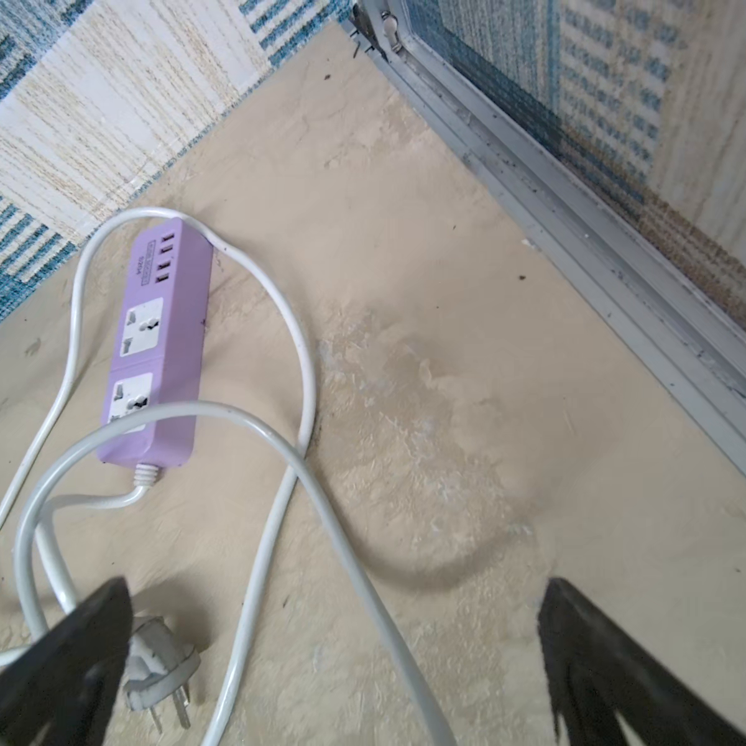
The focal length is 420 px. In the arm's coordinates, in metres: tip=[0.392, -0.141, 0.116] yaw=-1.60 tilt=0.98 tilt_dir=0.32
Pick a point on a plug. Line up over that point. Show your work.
Plug: pixel (158, 666)
Spot straight below the gripper: (447, 594)
Offset right in the picture ≈ -0.130 m
Offset up in the picture ≈ -0.030 m
Picture right, in the arm's axes = (cos(yaw), sin(yaw)) = (cos(-1.60), sin(-1.60)) = (-0.029, -1.000)
Picture up, in the arm's axes = (-sin(yaw), cos(yaw)) = (1.000, -0.029)
Move = offset right · picture right + offset up · picture up = -0.130 · (-0.029, -1.000) + (-0.030) · (1.000, -0.029) = (-0.026, 0.131) m
New position = tip + move = (0.392, -0.141) + (-0.026, 0.131) = (0.366, -0.010) m
Length of the move = √((-0.026)² + 0.131²) = 0.134 m
Lined up to begin with (within 0.02 m)? 0.134 ≥ 0.02, so no
